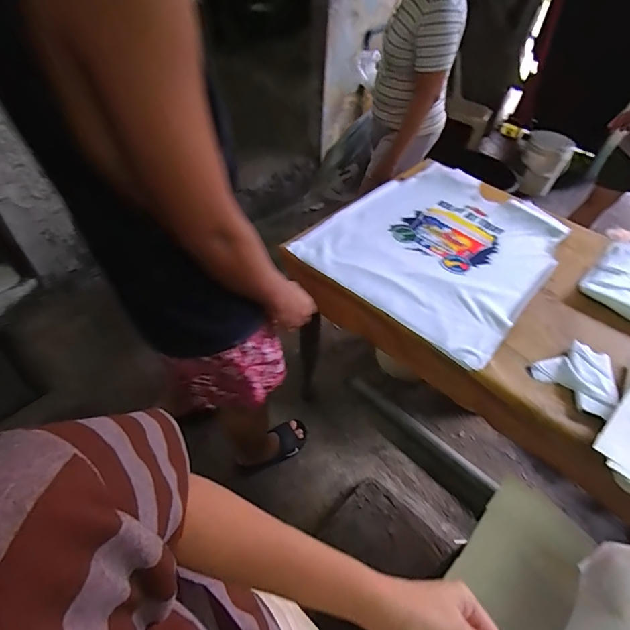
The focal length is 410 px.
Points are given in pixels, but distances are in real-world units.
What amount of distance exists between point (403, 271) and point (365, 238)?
152 millimetres

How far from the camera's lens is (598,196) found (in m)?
1.969

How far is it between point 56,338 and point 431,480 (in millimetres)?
1545

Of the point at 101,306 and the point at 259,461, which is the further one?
the point at 101,306

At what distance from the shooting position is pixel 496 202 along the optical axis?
1281 millimetres

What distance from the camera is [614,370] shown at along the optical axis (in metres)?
0.839

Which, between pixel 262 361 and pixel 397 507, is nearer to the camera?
pixel 262 361

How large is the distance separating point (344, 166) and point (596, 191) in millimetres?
1223

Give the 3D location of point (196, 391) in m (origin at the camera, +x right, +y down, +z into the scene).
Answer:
(-0.240, 0.154, 0.831)

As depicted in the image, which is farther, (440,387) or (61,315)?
(61,315)

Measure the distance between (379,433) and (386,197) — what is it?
2.898ft

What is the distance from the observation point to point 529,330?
37.16 inches

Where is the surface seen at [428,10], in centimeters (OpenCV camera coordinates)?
(35.6, -95.5, 128.3)

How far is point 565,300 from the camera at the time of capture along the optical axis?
1002 mm

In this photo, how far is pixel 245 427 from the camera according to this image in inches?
50.85

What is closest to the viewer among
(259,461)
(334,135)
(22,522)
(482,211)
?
(22,522)

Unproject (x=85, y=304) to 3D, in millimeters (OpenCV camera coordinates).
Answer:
(-912, -41, 1625)

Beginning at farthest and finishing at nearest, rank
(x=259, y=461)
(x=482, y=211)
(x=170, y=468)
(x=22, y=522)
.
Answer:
(x=259, y=461) > (x=482, y=211) > (x=170, y=468) > (x=22, y=522)

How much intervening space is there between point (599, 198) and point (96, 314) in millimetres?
2330

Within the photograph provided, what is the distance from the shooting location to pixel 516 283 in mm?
1029

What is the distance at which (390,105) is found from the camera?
5.149 ft

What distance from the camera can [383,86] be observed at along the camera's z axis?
5.047 feet

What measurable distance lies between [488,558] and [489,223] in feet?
2.874
